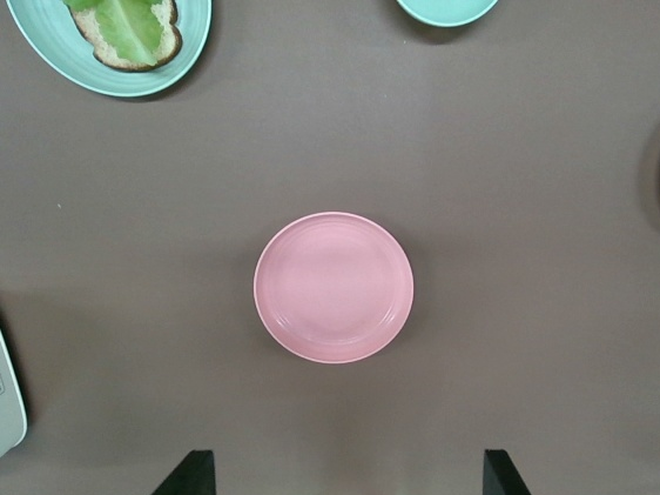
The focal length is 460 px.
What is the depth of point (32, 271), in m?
0.56
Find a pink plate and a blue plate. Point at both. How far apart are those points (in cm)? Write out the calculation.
Pink plate: pixel (332, 282), depth ≈ 58.6 cm
Blue plate: pixel (48, 28), depth ≈ 47.3 cm
Difference in the image plane ≈ 39.0 cm
Depth difference = 58.6 − 47.3 = 11.3 cm
Distance = √(difference in the image plane² + depth difference²) = √(39.0² + 11.3²) = 40.6 cm
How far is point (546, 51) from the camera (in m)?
0.53
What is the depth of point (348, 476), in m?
0.68
